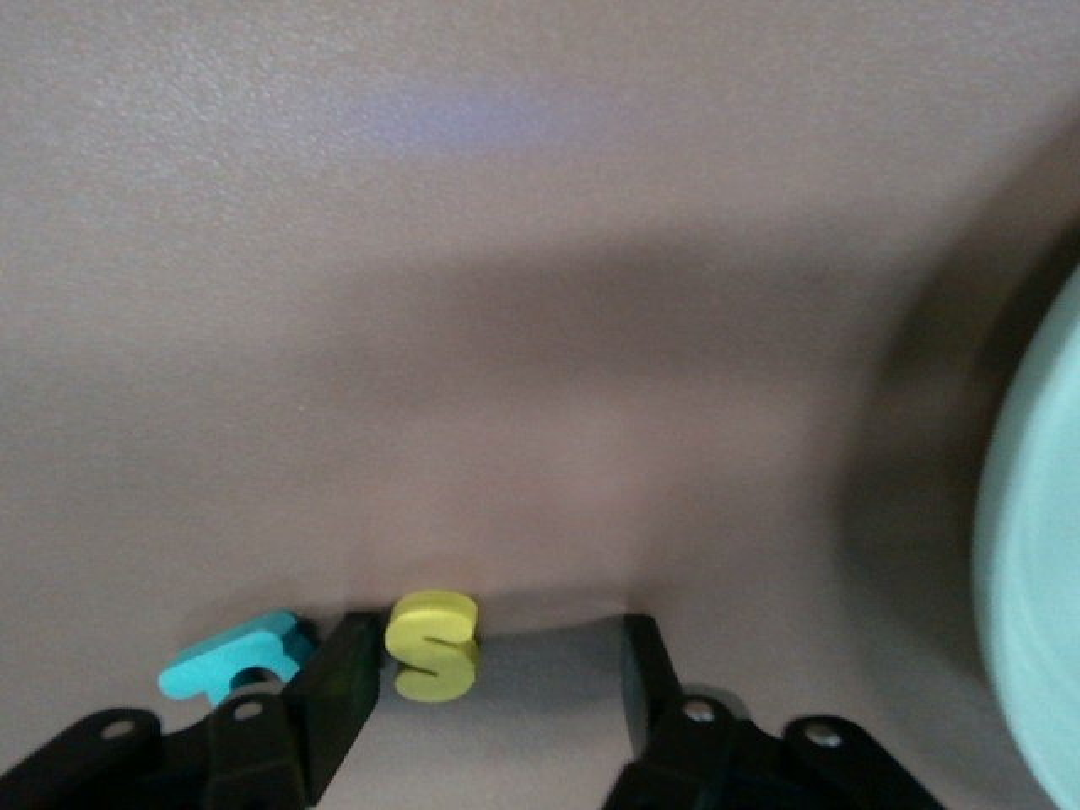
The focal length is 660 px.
- Would the part of the blue plate at 1030,490 be in the half of this photo touching the neighbouring image if the neighbour went on the right?
= yes
- A hand reaching in from which edge of the photo is less likely to knock the blue plate at 1030,490, left or right?
= left
